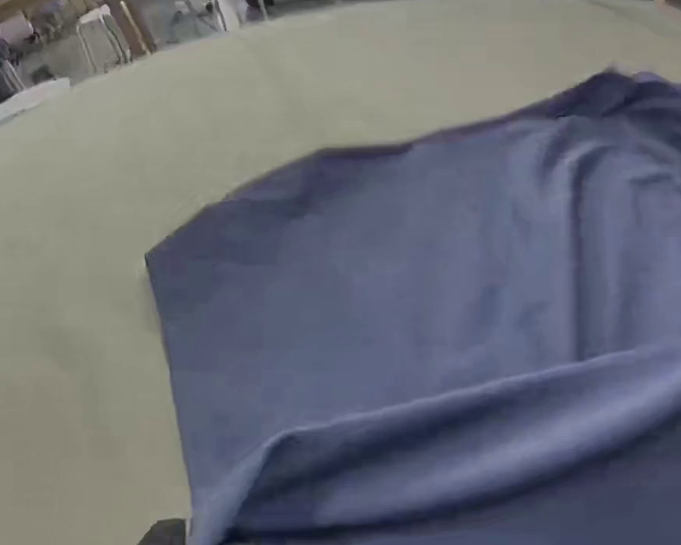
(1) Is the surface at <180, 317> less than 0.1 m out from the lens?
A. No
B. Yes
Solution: A.
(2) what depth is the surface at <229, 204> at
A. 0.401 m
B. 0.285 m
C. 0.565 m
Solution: B.
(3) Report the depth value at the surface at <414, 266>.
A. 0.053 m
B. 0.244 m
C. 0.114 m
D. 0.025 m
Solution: B.
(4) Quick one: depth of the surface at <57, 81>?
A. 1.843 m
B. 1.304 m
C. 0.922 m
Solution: C.
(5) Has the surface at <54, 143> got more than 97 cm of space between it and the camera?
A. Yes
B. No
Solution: B.
